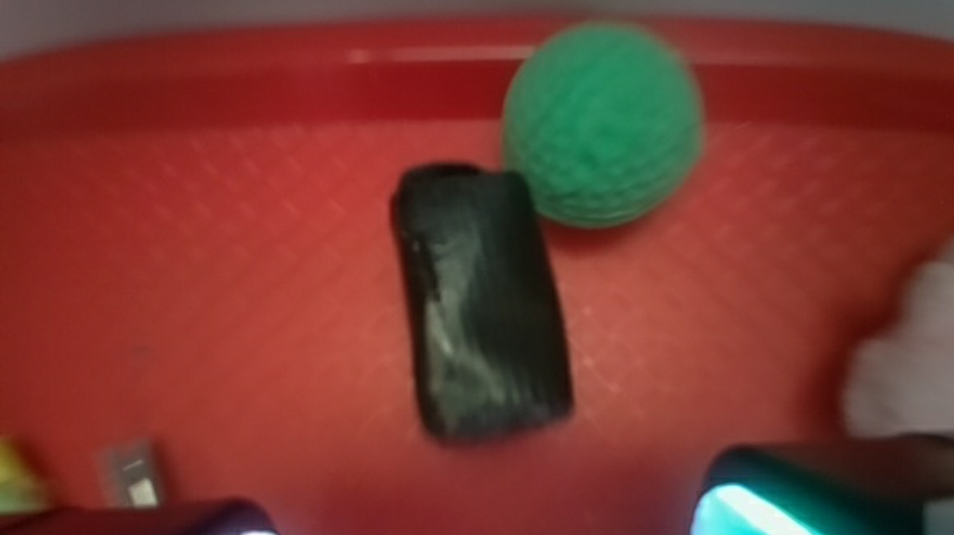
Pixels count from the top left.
narrower than 6.2 cm, the green ball at (606, 123)? True or false? Answer: True
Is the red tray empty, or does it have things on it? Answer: The red tray has several things on it.
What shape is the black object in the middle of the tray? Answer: Roughly rectangular, with rounded corners
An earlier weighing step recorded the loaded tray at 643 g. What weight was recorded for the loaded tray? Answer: 643 g
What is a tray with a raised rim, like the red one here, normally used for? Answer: Holding or carrying things
Can you tell how far the green ball at (606, 123) is from the camera? I need it in centimeters. Answer: 9.4
